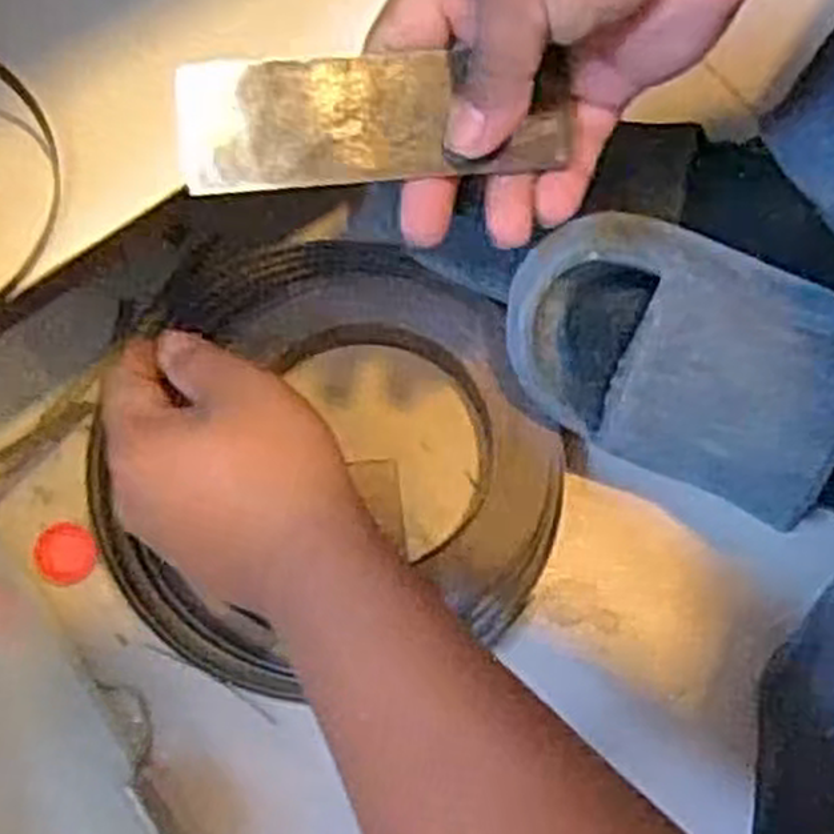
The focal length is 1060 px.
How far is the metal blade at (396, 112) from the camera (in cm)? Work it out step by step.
Opposite edges: (177, 131), (571, 102)
Real size across the line of sight ≈ 13.5 cm
Apparent size = √((571 - 177)² + (131 - 102)²) = 395 px
Distance = focal length · real size / apparent size = 1060 · 13.5 / 395 = 36.2 cm
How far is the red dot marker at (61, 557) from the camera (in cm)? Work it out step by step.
Opposite edges: (32, 553), (97, 553)
Real size across the line of sight ≈ 3.3 cm
Apparent size = 97 - 32 = 65 px
Distance = focal length · real size / apparent size = 1060 · 3.3 / 65 = 53.8 cm
